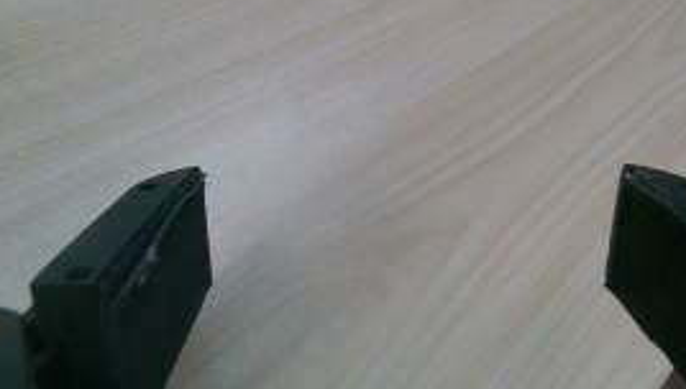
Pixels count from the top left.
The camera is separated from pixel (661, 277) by 8 cm.
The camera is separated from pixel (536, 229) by 17 cm.
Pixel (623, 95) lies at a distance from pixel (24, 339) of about 21 cm.
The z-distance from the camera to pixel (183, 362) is 12 cm.
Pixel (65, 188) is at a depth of 13 cm.
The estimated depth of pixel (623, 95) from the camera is 21 cm.
